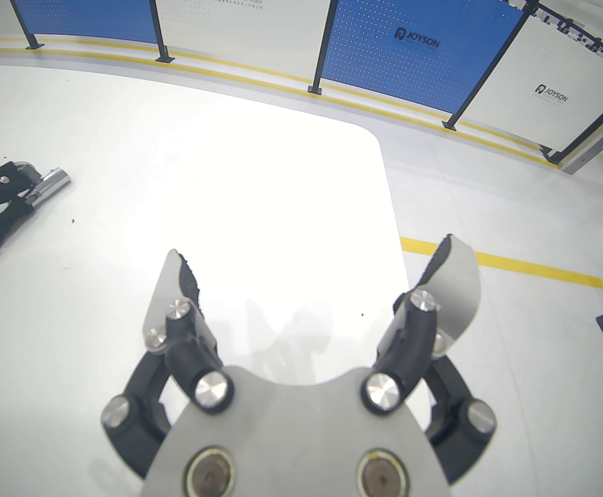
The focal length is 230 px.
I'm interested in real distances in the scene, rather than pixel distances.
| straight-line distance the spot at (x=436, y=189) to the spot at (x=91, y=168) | 187.9 centimetres. |
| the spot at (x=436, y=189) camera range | 163.1 centimetres. |
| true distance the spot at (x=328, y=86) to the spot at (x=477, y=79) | 135.0 centimetres. |
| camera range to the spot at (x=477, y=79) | 187.9 centimetres. |
